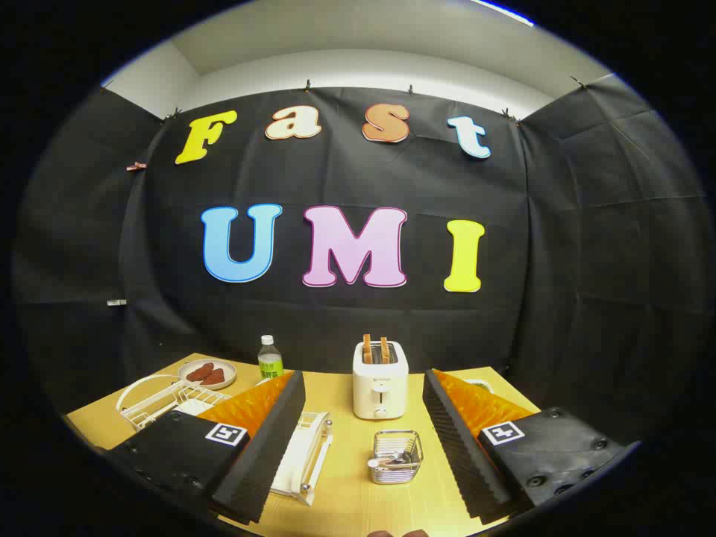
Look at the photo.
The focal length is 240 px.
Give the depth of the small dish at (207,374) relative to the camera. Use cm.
56.9
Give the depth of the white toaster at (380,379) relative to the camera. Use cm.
44.8
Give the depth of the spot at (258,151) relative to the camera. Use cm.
79.2
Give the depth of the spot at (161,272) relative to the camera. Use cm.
76.2
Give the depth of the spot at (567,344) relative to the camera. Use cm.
66.4
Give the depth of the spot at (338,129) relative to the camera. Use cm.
80.7
